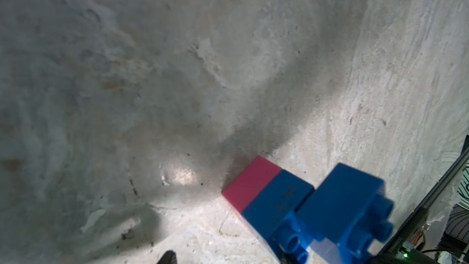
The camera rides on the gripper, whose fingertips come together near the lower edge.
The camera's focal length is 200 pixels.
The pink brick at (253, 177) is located 4 centimeters from the end effector's fingertips.
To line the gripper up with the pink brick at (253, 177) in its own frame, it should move 2 centimeters right and 2 centimeters up.
